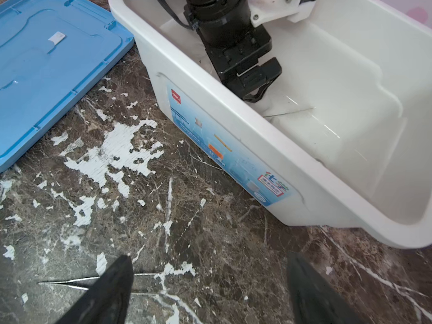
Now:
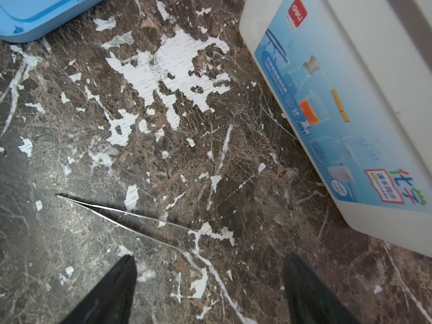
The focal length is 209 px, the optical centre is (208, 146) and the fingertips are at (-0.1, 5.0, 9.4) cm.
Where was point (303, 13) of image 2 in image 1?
[178, 96]
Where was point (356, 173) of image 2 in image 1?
[256, 183]
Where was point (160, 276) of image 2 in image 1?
out of view
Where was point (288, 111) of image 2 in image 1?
[208, 153]
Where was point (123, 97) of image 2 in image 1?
[81, 187]
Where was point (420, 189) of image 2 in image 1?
[280, 180]
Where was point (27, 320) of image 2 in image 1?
out of view
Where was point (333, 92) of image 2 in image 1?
[215, 136]
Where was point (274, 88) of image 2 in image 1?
[194, 140]
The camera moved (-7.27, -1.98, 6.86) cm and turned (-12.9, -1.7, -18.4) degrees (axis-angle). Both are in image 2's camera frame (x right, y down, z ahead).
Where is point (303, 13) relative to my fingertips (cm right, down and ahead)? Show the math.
Match in image 1: (178, 96)
Lens distortion: small
Without the rotation = (178, 96) rotated by (12.9, 1.7, 18.4) degrees = (209, 37)
Shift in x = 209 - 303 = -94 px
Pixels from centre = 209 - 208 = 1 px
Depth = (focal length * move right - pixels from centre * move ahead) / shift = (209 * (-7.27) - 1 * 6.86) / (-94) = (-1519.43 - 6.86) / (-94) = -1526.29 / (-94) = 16.2 cm
Right of the camera ≈ 7.4 cm
Down from the camera ≈ -9.7 cm
Offset = (right, down, depth) - fingertips = (7.4, -9.7, 16.2) - (-0.1, 5.0, 9.4) = (7.5, -14.7, 6.8) cm
Between the fingers? no
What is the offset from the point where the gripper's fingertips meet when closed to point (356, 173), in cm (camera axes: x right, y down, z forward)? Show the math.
Match in image 1: (256, 183)
Lens distortion: small
Without the rotation = (256, 183) rotated by (12.9, 1.7, 18.4) degrees = (255, 150)
Shift in x = 255 - 356 = -101 px
Pixels from centre = 255 - 208 = 47 px
Depth = (focal length * move right - pixels from centre * move ahead) / shift = (209 * (-7.27) - 47 * 6.86) / (-101) = (-1519.43 - 322.42) / (-101) = -1841.85 / (-101) = 18.2 cm
Right of the camera ≈ 12.9 cm
Down from the camera ≈ 2.2 cm
Offset = (right, down, depth) - fingertips = (12.9, 2.2, 18.2) - (-0.1, 5.0, 9.4) = (13.0, -2.8, 8.8) cm
Between the fingers? no
